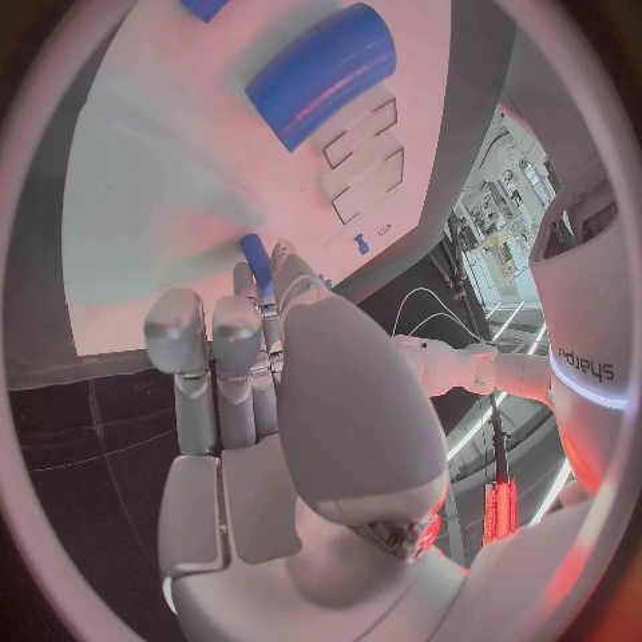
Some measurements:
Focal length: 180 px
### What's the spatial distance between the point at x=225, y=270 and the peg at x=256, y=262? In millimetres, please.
Roughly 54 mm in a straight line.

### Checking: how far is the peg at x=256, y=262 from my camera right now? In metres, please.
About 0.127 m.

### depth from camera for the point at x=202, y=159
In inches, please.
About 2.8 in.

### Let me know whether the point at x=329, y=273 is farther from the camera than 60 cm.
no

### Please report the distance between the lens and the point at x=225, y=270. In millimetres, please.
I'd estimate 159 mm.

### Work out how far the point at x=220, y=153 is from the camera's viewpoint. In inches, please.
Approximately 2.9 in.

